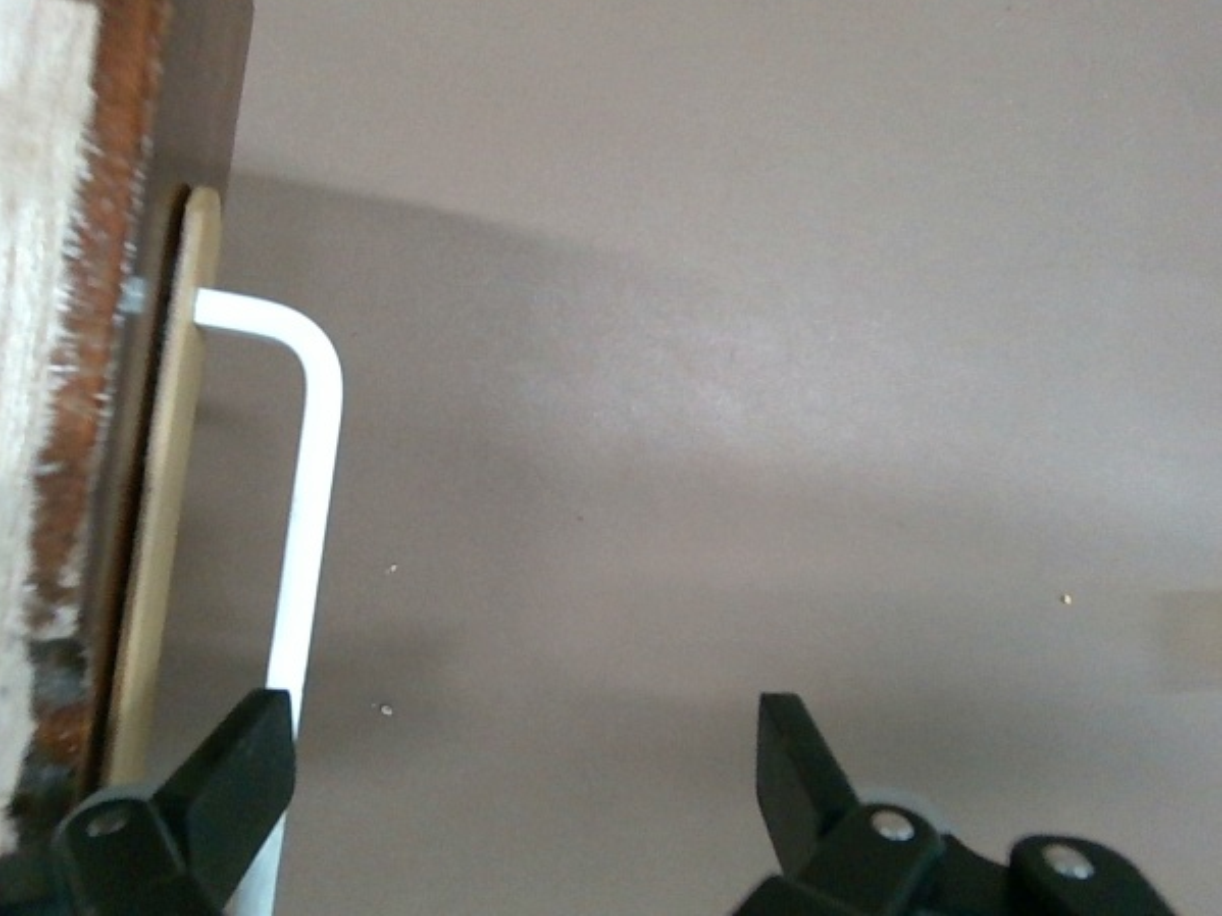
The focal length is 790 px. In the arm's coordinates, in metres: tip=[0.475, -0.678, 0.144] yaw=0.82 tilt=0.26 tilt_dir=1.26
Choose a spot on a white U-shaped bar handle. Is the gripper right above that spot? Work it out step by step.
White U-shaped bar handle: pixel (217, 309)
Where the gripper would land: (461, 602)
Offset right in the picture ~ -0.057 m
Offset up in the picture ~ 0.086 m
Picture right, in the arm's axes = (cos(yaw), sin(yaw)) = (cos(0.82), sin(0.82)) = (0.682, 0.731)
Picture up, in the arm's axes = (-sin(yaw), cos(yaw)) = (-0.731, 0.682)
Move = offset right * picture right + offset up * picture up = -0.057 * (0.682, 0.731) + 0.086 * (-0.731, 0.682) = (-0.102, 0.017) m
Target = tip + move = (0.475, -0.678) + (-0.102, 0.017) = (0.373, -0.661) m
Length of the move = sqrt((-0.102)**2 + 0.017**2) = 0.103 m
Lined up (within 0.02 m)? 0.103 >= 0.02, so no
